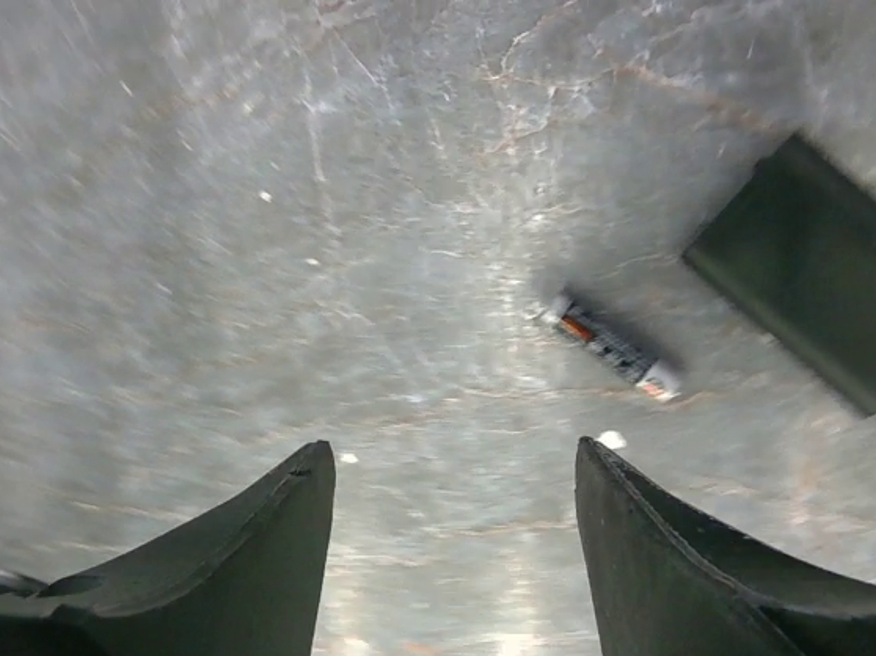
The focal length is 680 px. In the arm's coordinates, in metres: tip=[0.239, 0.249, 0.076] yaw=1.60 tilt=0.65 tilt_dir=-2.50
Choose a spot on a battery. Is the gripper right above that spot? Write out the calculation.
Battery: pixel (631, 361)
Spot straight below the gripper: (543, 361)
Offset right in the image ≈ 0.027 m
Offset up in the image ≈ 0.006 m
Image right, in the arm's axes = (cos(yaw), sin(yaw)) = (cos(1.60), sin(1.60)) = (-0.029, 1.000)
Image up, in the arm's axes = (-sin(yaw), cos(yaw)) = (-1.000, -0.029)
Move = offset right × image right + offset up × image up = 0.027 × (-0.029, 1.000) + 0.006 × (-1.000, -0.029) = (-0.007, 0.027) m
Goal = tip + move = (0.239, 0.249) + (-0.007, 0.027) = (0.232, 0.276) m
Distance to move = √((-0.007)² + 0.027²) = 0.028 m
Lined up (within 0.02 m)? 0.028 ≥ 0.02, so no
